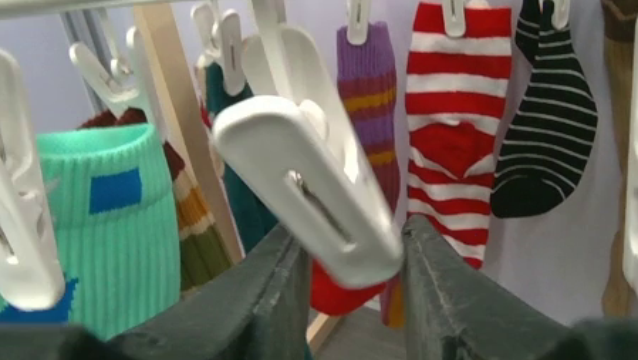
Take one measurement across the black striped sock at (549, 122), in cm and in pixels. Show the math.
Actual size ≈ 14.4 cm
Endpoints: (536, 215), (563, 28)
Size in the image = √((563 - 536)² + (215 - 28)²) = 189 px
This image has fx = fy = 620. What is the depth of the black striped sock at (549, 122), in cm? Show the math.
Distance = focal length · actual size / size in the image = 620 · 14.4 / 189 = 47.2 cm
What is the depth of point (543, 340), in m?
0.073
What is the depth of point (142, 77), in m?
0.265
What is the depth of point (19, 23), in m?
0.653
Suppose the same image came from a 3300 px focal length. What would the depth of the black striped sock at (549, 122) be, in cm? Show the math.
Distance = focal length · actual size / size in the image = 3300 · 14.4 / 189 = 251.4 cm
